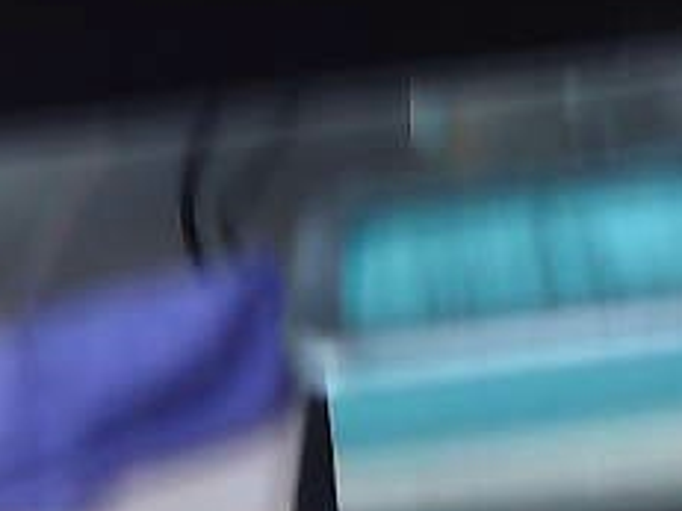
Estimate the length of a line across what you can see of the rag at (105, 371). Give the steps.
Actual size ≈ 9.0 cm
Endpoints: (76, 298), (146, 471)
Size in the image = √((146 − 76)² + (471 − 298)²) = 187 px
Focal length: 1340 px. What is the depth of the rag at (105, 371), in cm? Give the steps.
Distance from the camera = focal length × actual size / size in the image = 1340 × 9.0 / 187 = 64.5 cm
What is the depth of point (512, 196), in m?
0.588
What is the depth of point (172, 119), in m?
0.469
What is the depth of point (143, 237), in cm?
67.3
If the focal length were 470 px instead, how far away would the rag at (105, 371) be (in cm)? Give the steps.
Distance from the camera = focal length × actual size / size in the image = 470 × 9.0 / 187 = 22.6 cm
